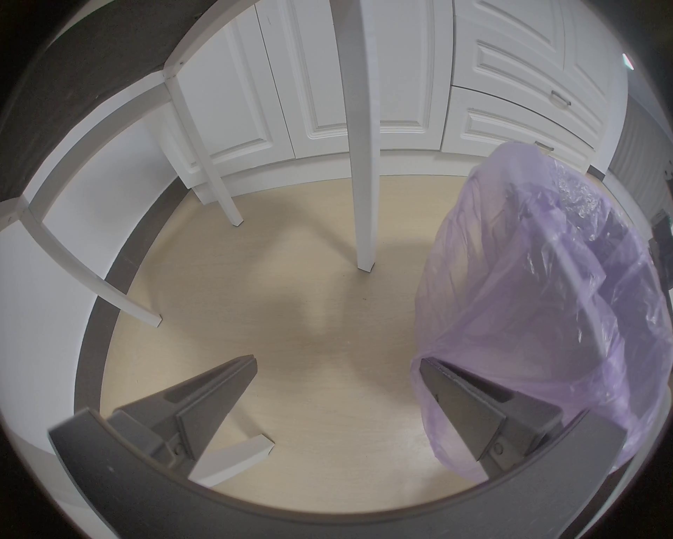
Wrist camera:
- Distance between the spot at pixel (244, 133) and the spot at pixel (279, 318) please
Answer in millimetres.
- 461mm
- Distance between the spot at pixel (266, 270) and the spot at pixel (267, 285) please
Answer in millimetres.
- 38mm
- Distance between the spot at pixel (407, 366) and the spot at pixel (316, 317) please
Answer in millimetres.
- 158mm
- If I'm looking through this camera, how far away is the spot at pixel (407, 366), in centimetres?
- 22.9cm
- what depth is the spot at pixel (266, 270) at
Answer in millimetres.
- 353mm
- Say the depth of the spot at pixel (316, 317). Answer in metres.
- 0.287m
